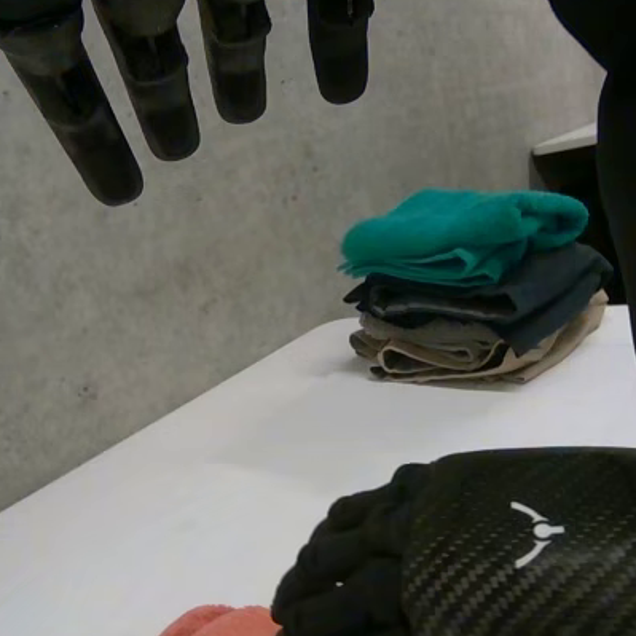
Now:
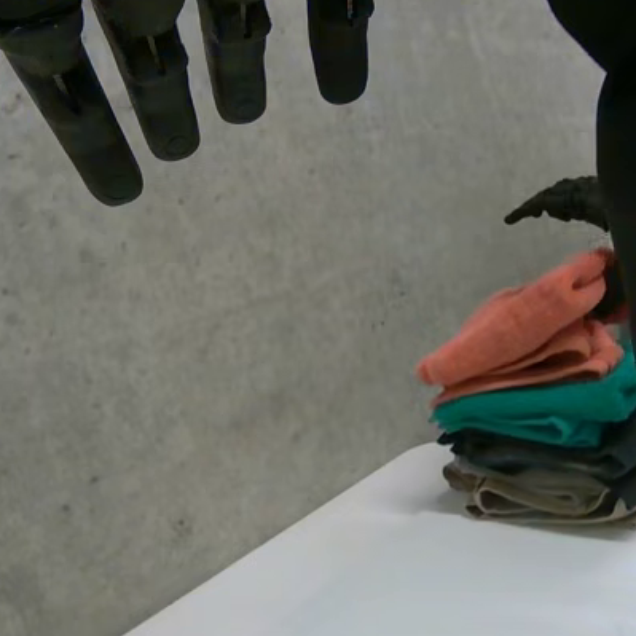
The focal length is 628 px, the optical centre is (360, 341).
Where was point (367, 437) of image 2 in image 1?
[277, 312]
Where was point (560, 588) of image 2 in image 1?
[451, 431]
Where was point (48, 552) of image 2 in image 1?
out of view
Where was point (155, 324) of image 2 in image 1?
[47, 182]
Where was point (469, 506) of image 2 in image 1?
[373, 367]
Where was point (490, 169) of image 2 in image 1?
[408, 45]
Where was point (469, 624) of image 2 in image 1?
[366, 463]
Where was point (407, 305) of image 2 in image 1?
[319, 181]
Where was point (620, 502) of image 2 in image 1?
[510, 351]
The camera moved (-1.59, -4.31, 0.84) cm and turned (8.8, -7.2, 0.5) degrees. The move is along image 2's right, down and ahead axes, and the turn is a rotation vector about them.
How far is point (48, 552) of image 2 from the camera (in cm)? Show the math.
Same point in image 1: out of view, so can't triangulate
Depth ≈ 62.6 cm
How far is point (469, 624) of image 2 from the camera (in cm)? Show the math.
Same point in image 1: (366, 463)
Lens distortion: small
With the camera's turn undone = (366, 463) rotated by (-8.8, 7.2, -0.5) degrees = (449, 568)
Parallax in y = 568 - 624 = -56 px
Pixels from centre = 568 - 341 = 227 px
Depth = (focal length × move down - pixels from centre × move ahead) / parallax = (628 × (-4.31) - 227 × 0.84) / (-56) = (-2706.68 - 190.68) / (-56) = -2897.36 / (-56) = 51.7 cm
